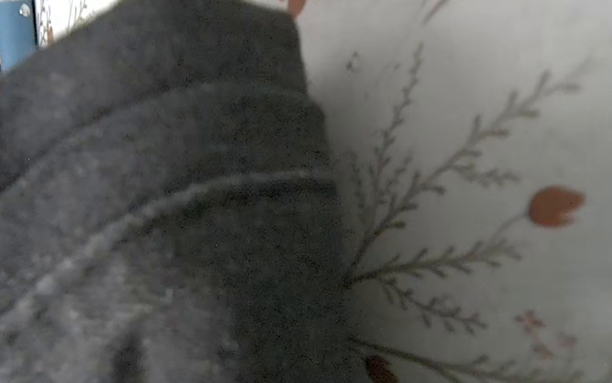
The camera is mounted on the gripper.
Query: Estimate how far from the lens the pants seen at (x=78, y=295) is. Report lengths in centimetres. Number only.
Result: 5
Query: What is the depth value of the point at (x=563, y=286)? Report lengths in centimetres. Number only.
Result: 7
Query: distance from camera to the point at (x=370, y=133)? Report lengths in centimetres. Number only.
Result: 9
